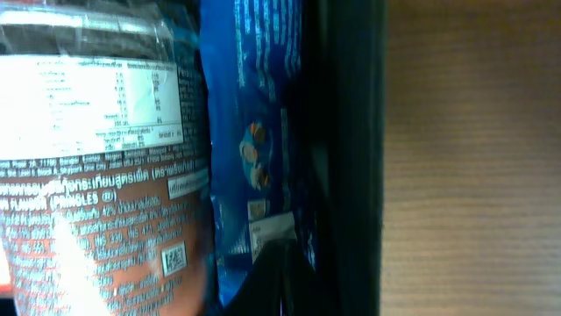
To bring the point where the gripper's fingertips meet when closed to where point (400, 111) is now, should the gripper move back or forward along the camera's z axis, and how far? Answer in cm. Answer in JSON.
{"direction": "forward", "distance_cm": 4.4}

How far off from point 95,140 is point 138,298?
0.049m

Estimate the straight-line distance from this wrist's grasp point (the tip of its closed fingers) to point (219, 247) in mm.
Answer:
21

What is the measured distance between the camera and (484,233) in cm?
14.7

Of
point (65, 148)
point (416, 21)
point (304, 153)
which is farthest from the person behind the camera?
point (416, 21)

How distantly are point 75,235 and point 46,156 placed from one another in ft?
0.077

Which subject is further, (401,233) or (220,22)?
(401,233)

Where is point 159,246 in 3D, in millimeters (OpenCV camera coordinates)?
(-37, 28, 88)

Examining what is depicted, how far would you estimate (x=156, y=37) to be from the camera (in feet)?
0.277

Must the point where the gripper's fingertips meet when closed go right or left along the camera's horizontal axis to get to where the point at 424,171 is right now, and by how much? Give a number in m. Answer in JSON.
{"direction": "right", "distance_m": 0.074}

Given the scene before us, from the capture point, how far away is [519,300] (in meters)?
0.151

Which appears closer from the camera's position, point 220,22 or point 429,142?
point 220,22

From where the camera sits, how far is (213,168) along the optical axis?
95mm

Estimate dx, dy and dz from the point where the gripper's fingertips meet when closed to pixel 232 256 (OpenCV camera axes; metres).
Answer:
(-0.015, -0.001, 0.003)

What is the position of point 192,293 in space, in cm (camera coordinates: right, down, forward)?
(-2.9, 4.6, 9.6)

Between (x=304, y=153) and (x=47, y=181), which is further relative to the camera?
(x=304, y=153)

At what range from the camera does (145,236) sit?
3.36 inches

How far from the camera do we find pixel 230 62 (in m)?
0.088

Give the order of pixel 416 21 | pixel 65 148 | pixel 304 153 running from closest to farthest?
pixel 65 148, pixel 304 153, pixel 416 21

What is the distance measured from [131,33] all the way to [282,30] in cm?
4.5

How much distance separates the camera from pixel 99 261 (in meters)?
0.082

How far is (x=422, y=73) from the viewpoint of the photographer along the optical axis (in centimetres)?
13.6

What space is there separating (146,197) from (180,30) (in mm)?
53

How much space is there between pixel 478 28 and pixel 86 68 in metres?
0.160

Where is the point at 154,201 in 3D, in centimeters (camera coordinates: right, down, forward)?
(-3.8, 1.4, 8.7)

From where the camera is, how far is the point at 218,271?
0.334ft

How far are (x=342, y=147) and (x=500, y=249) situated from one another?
0.333 ft
